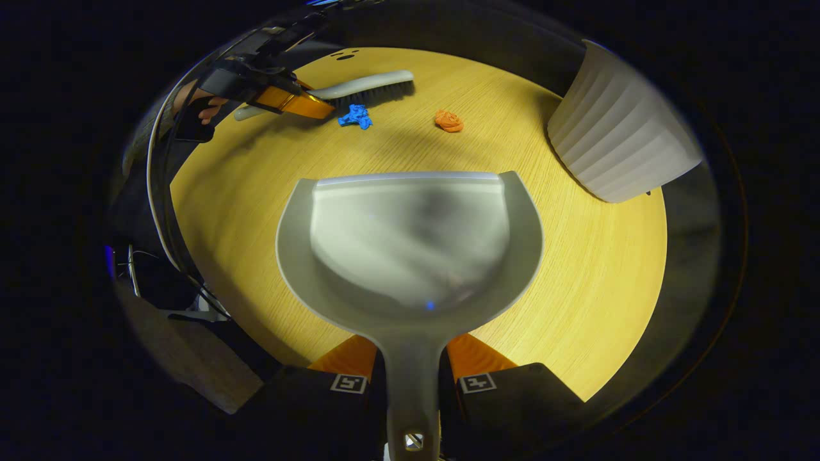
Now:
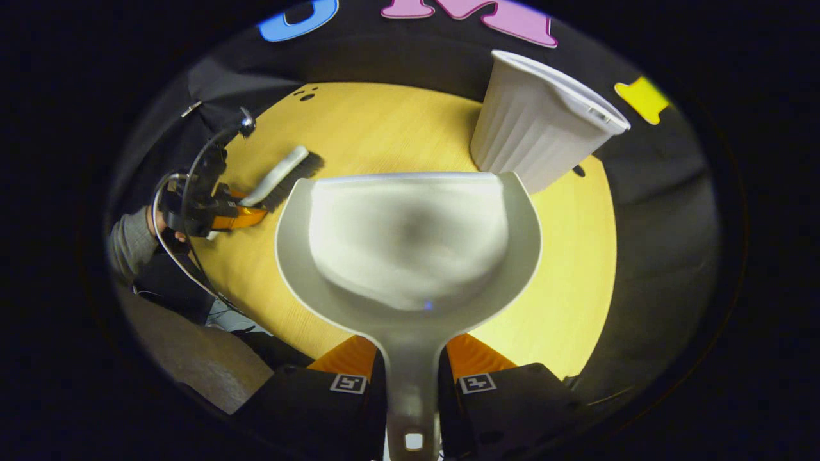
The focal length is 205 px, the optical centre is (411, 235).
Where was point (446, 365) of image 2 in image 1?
on the gripper
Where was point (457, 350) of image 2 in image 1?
on the gripper
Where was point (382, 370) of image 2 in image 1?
on the gripper
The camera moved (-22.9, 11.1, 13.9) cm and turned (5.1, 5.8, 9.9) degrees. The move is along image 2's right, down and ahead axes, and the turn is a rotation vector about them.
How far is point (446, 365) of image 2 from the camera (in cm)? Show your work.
Match in image 1: it moves with the camera, so can't triangulate
Estimated depth ≈ 8.6 cm
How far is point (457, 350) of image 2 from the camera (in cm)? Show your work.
Match in image 1: it moves with the camera, so can't triangulate
Estimated depth ≈ 10.0 cm
